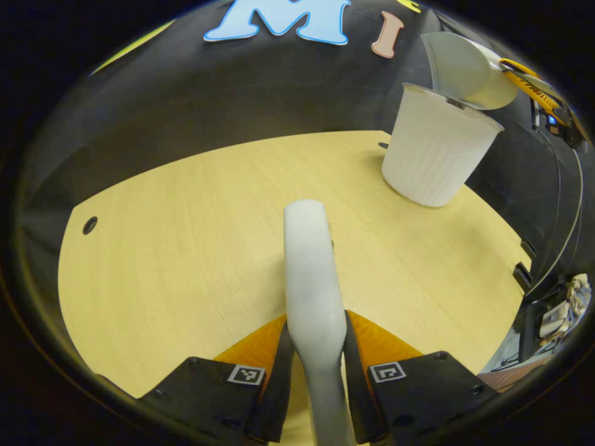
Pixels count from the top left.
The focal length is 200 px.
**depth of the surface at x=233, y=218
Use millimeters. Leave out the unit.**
280

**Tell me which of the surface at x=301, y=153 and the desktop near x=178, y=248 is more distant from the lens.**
surface at x=301, y=153

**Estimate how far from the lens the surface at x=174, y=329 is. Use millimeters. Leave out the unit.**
164

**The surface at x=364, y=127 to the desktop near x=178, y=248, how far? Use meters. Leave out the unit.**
0.646

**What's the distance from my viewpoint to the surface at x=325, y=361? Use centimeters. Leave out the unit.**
9.0

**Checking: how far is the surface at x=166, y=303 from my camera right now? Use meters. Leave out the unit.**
0.184

